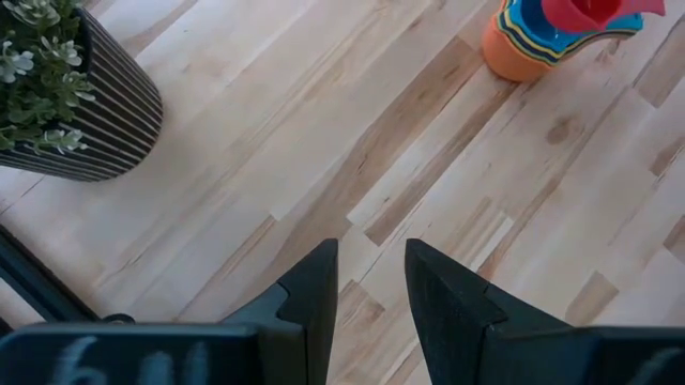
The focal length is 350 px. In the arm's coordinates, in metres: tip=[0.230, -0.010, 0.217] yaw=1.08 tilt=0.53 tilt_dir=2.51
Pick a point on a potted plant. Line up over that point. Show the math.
Potted plant: at (65, 148)
Where the gripper would land: (337, 257)
Offset right in the image ≈ -0.169 m
Offset up in the image ≈ 0.063 m
Image right, in the arm's axes = (cos(yaw), sin(yaw)) = (cos(1.08), sin(1.08)) = (0.471, 0.882)
Image up, in the arm's axes = (-sin(yaw), cos(yaw)) = (-0.882, 0.471)
Move = offset right * image right + offset up * image up = -0.169 * (0.471, 0.882) + 0.063 * (-0.882, 0.471) = (-0.135, -0.119) m
Target = tip + move = (0.230, -0.010) + (-0.135, -0.119) = (0.095, -0.129) m
Distance to move = sqrt((-0.135)^2 + (-0.119)^2) = 0.180 m
Already lined up (within 0.02 m)? 0.180 >= 0.02, so no
